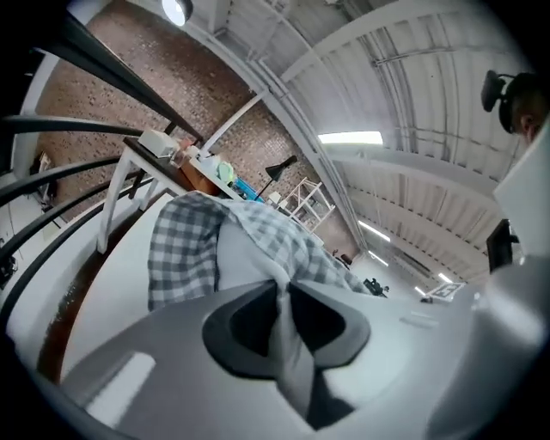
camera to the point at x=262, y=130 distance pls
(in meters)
2.46 metres

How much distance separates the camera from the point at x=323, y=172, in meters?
3.51 metres

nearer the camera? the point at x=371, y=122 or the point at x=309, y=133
The point at x=371, y=122

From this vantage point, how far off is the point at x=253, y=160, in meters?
2.66 metres

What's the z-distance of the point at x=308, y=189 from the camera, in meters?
3.42 metres

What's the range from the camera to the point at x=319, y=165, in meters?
3.35 metres

